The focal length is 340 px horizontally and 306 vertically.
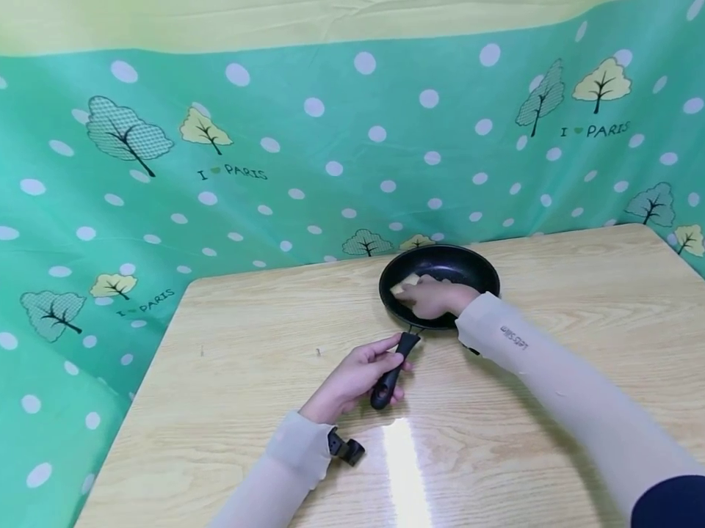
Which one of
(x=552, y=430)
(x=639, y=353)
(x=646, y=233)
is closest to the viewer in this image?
(x=552, y=430)

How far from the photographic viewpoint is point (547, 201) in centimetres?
63.6

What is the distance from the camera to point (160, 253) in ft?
2.393

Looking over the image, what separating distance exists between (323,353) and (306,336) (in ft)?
0.164

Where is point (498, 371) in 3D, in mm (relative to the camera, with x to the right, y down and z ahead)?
(223, 183, 501)

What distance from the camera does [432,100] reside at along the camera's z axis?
18.09 inches

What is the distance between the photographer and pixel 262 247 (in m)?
0.727

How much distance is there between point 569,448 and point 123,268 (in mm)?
818

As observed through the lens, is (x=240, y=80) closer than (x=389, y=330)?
Yes

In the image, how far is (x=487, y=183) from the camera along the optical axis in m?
0.584

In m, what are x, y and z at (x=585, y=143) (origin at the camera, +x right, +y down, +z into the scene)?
(0.391, -0.224, 0.532)

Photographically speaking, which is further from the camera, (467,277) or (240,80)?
(467,277)

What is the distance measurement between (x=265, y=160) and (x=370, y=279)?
0.312m

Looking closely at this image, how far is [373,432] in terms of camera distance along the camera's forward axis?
18.85 inches

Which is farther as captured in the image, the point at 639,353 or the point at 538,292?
the point at 538,292

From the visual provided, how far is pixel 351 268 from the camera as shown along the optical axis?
0.732 meters

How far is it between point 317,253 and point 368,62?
0.414 meters

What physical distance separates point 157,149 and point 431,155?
1.343 ft

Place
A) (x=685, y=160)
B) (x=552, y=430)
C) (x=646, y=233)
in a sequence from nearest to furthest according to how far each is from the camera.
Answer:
1. (x=552, y=430)
2. (x=685, y=160)
3. (x=646, y=233)

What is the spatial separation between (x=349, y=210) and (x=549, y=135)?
37.4 centimetres

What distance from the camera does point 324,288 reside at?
2.309 ft

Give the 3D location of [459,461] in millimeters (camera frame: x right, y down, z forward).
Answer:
(139, 285, 430)

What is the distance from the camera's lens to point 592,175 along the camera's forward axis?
574mm
